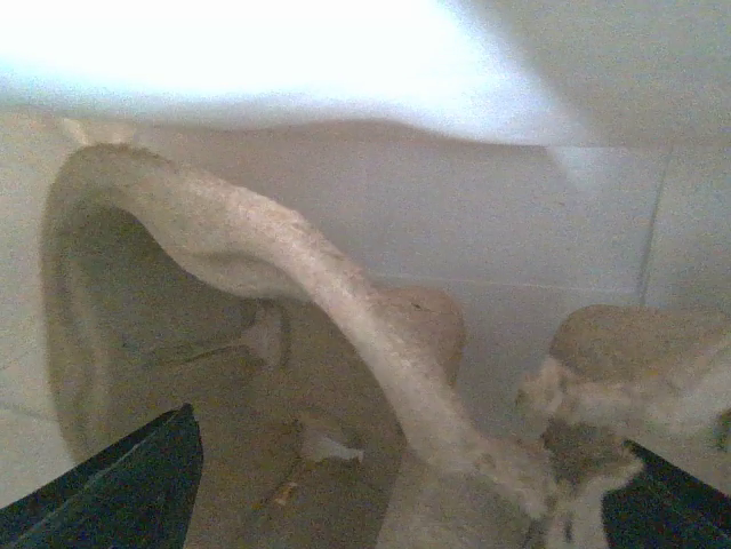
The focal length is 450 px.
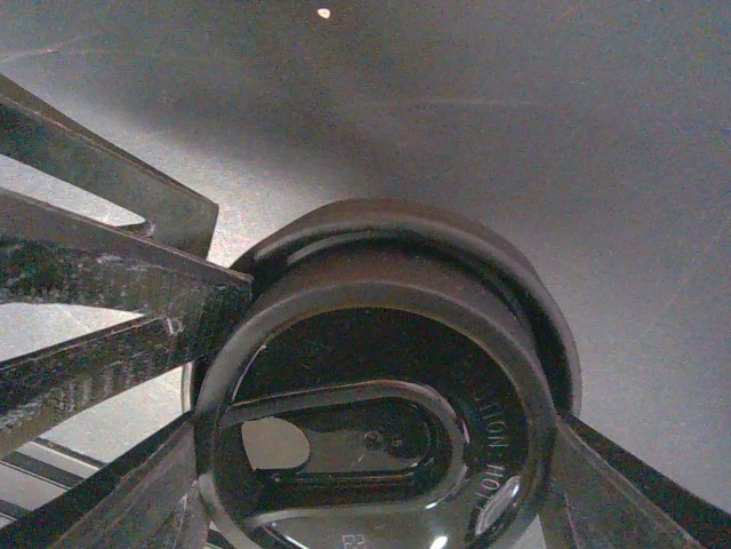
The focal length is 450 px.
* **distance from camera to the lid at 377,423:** 8.9cm
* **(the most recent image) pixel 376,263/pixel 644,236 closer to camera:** Pixel 376,263
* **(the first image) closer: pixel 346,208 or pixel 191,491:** Pixel 191,491
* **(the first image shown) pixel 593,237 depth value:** 13.0cm
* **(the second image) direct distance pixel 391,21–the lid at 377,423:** 14.7cm
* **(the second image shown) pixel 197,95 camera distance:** 17.6cm
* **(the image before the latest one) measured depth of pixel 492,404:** 14.7cm
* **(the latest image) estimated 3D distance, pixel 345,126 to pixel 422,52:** 4.0cm
